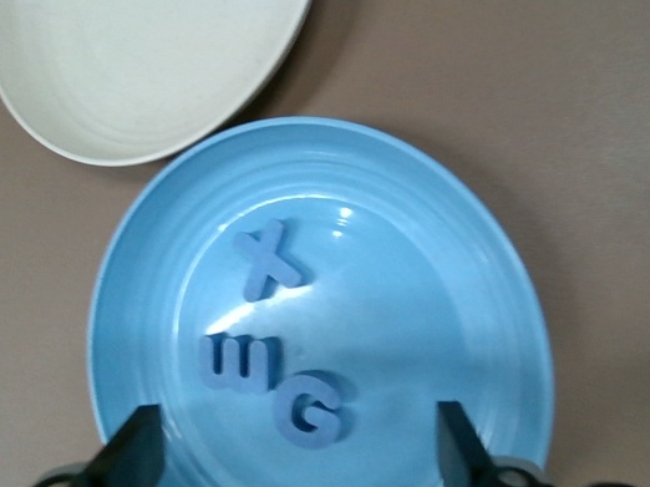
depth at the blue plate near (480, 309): 17.7 centimetres
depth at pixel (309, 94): 21.4 centimetres
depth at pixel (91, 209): 26.0 centimetres
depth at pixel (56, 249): 26.9 centimetres
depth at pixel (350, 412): 20.1 centimetres
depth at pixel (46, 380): 27.1 centimetres
